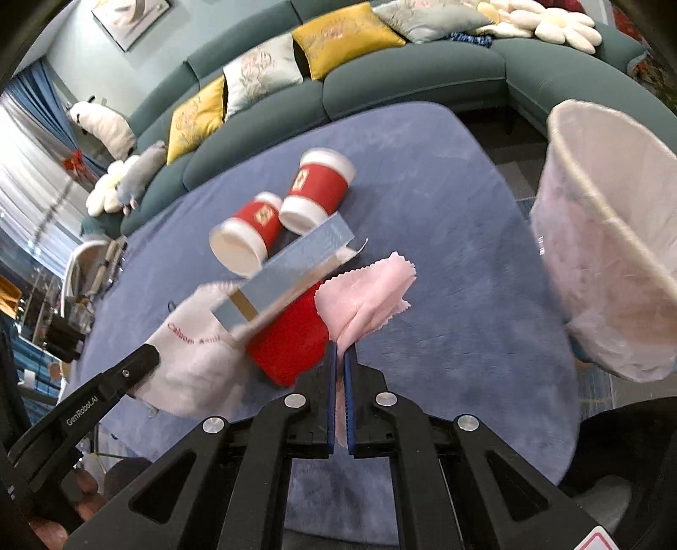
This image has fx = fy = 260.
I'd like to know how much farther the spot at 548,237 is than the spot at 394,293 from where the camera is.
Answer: Around 5.8 centimetres, I think.
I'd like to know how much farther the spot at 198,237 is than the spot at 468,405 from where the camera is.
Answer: Around 26.6 centimetres, I think.
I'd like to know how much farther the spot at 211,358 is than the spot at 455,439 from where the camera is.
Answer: Around 11.4 centimetres, I think.
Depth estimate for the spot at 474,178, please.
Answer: Somewhere near 24.8 centimetres.
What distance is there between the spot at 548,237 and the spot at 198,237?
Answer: I get 50.6 centimetres.
